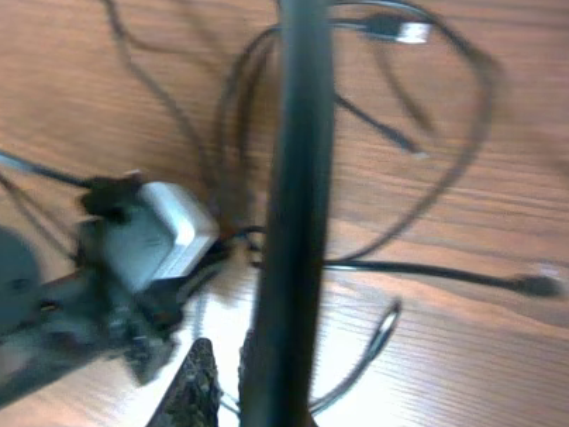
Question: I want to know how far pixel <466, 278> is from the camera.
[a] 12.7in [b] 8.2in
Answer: [a] 12.7in

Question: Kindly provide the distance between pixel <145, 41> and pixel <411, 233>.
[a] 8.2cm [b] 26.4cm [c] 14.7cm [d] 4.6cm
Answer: [b] 26.4cm

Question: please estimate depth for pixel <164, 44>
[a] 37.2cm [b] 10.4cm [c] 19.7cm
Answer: [a] 37.2cm

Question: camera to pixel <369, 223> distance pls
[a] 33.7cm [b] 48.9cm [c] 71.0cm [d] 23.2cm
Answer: [a] 33.7cm

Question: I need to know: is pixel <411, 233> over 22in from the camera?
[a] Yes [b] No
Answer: [b] No

